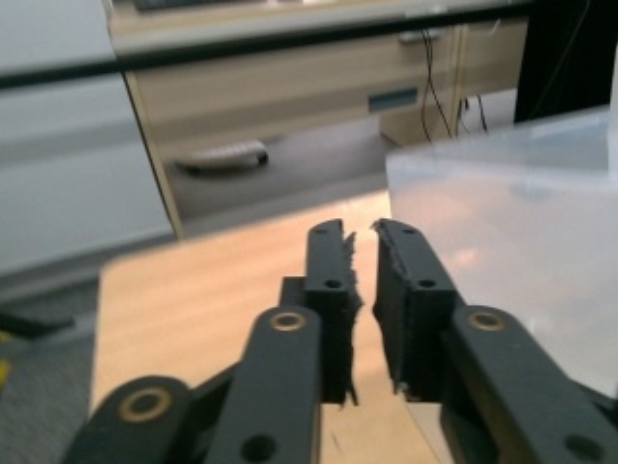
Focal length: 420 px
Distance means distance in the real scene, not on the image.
- How much is the distance from pixel column 197, row 258 to pixel column 248, row 252? Use a full sentence.
- The segment joining pixel column 197, row 258 and pixel column 248, row 252 has a length of 5.8 centimetres.
- Which sits closer to the camera, pixel column 292, row 323 or pixel column 472, row 70, in this frame? Use a full sentence.
- Of pixel column 292, row 323 and pixel column 472, row 70, the lower depth value goes to pixel column 292, row 323.
- how far is pixel column 472, row 70 from pixel column 33, row 126 in real life
Use a full sentence.
- Pixel column 33, row 126 and pixel column 472, row 70 sit about 152.9 centimetres from each other.
